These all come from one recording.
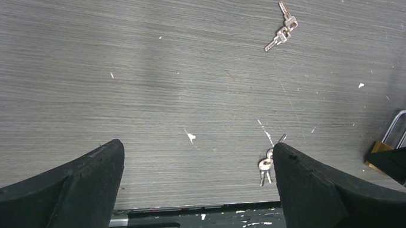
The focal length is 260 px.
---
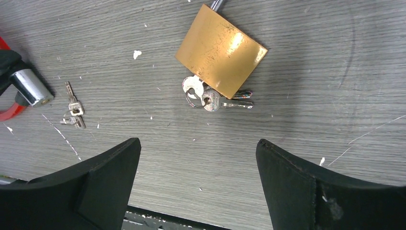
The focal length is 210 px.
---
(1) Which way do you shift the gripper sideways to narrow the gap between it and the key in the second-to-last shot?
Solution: right
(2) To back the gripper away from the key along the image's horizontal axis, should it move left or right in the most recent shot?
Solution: right
